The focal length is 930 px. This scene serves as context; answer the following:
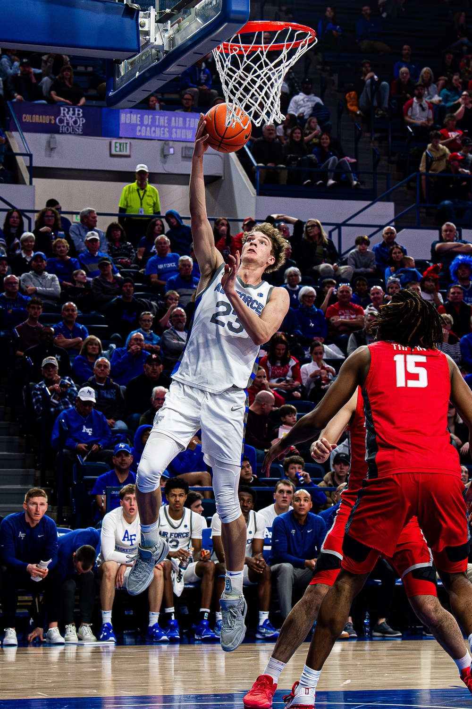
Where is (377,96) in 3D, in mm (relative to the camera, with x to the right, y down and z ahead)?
(3237, -5907, 21234)

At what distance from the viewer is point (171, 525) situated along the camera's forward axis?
954 centimetres

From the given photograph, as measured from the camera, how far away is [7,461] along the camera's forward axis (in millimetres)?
11383

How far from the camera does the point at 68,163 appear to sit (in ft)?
59.5

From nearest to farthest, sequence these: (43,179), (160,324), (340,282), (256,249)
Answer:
1. (256,249)
2. (160,324)
3. (340,282)
4. (43,179)

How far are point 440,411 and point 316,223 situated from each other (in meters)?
10.9

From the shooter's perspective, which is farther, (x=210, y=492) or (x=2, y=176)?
(x=2, y=176)

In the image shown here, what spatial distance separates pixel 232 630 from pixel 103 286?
26.7 ft

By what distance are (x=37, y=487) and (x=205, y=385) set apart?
488cm

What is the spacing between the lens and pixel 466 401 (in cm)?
465

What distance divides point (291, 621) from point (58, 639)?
4.41 m

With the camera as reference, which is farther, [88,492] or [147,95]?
[88,492]

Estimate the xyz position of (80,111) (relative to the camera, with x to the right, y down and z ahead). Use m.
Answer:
(-3.00, -4.69, 17.86)

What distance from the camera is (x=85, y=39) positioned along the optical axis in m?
5.85

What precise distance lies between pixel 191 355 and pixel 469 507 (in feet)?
5.94

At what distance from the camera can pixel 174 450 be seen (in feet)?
17.4

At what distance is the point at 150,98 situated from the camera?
18391mm

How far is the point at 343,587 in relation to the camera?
14.8 ft

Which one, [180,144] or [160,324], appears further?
[180,144]

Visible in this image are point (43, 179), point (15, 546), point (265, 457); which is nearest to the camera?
point (265, 457)

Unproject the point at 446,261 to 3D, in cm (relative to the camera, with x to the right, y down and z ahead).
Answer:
(371, -165, 1638)

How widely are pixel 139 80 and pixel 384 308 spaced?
2.56 metres

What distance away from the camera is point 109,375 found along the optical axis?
11641 mm
